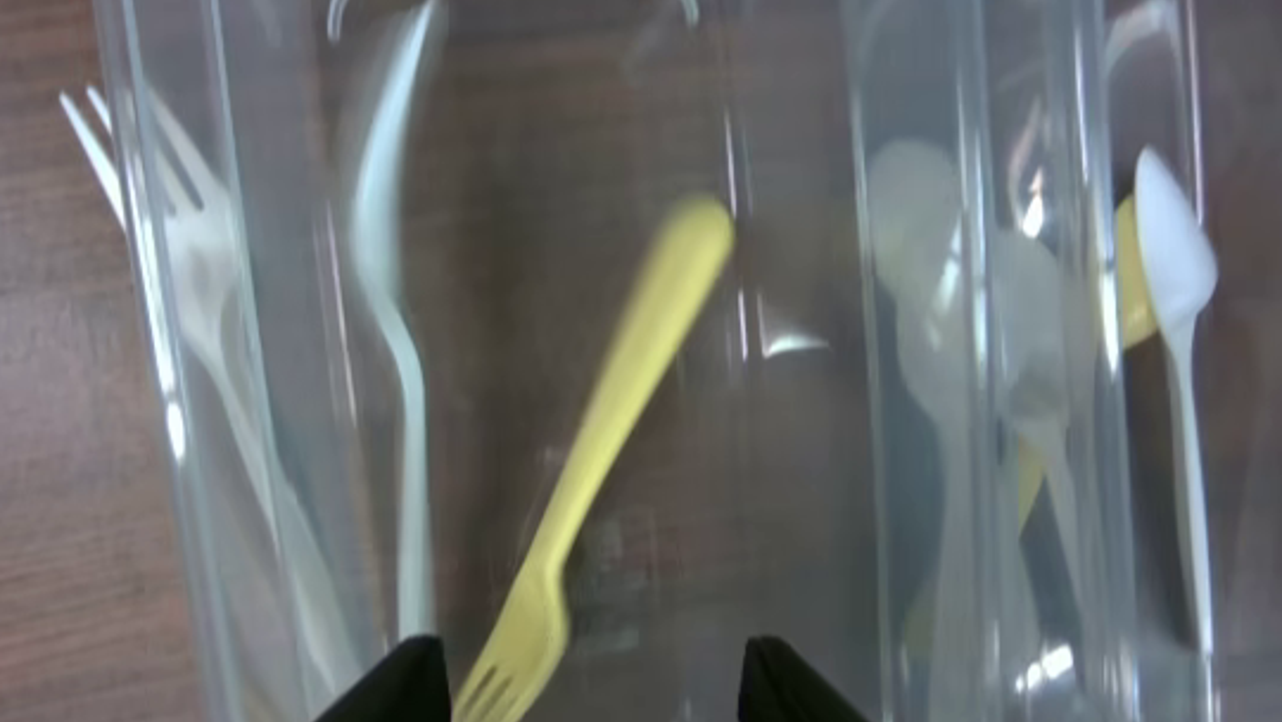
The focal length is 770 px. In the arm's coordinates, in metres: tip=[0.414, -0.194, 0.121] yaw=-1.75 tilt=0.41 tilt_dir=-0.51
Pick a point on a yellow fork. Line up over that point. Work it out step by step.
Yellow fork: pixel (523, 649)
Going straight down, the gripper lands at: (536, 484)
Error right in the picture: about -0.003 m
Error up in the picture: about -0.048 m
Picture right, in the arm's axes = (cos(yaw), sin(yaw)) = (cos(-1.75), sin(-1.75)) = (-0.178, -0.984)
Picture up, in the arm's axes = (-sin(yaw), cos(yaw)) = (0.984, -0.178)
Move = error right * picture right + error up * picture up = -0.003 * (-0.178, -0.984) + (-0.048) * (0.984, -0.178) = (-0.047, 0.011) m
Target = tip + move = (0.414, -0.194) + (-0.047, 0.011) = (0.367, -0.183) m
Length of the move = sqrt((-0.047)^2 + 0.011^2) = 0.048 m
Already lined up (within 0.02 m)? 0.048 >= 0.02, so no
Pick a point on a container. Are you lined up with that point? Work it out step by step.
Container: pixel (419, 141)
Going straight down, the gripper lands at: (536, 484)
Error right in the picture: about -0.033 m
Error up in the picture: about 0.096 m
Picture right, in the arm's axes = (cos(yaw), sin(yaw)) = (cos(-1.75), sin(-1.75)) = (-0.178, -0.984)
Picture up, in the arm's axes = (-sin(yaw), cos(yaw)) = (0.984, -0.178)
Move = error right * picture right + error up * picture up = -0.033 * (-0.178, -0.984) + 0.096 * (0.984, -0.178) = (0.100, 0.015) m
Target = tip + move = (0.414, -0.194) + (0.100, 0.015) = (0.514, -0.179) m
Length of the move = sqrt(0.100^2 + 0.015^2) = 0.101 m
Lined up (within 0.02 m)? 0.101 >= 0.02, so no
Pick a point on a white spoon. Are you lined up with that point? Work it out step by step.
White spoon: pixel (1173, 241)
Going straight down, the gripper lands at: (536, 484)
Error right in the picture: about 0.191 m
Error up in the picture: about 0.074 m
Picture right, in the arm's axes = (cos(yaw), sin(yaw)) = (cos(-1.75), sin(-1.75)) = (-0.178, -0.984)
Picture up, in the arm's axes = (-sin(yaw), cos(yaw)) = (0.984, -0.178)
Move = error right * picture right + error up * picture up = 0.191 * (-0.178, -0.984) + 0.074 * (0.984, -0.178) = (0.039, -0.201) m
Target = tip + move = (0.414, -0.194) + (0.039, -0.201) = (0.453, -0.395) m
Length of the move = sqrt(0.039^2 + (-0.201)^2) = 0.205 m
Lined up (within 0.02 m)? 0.205 >= 0.02, so no
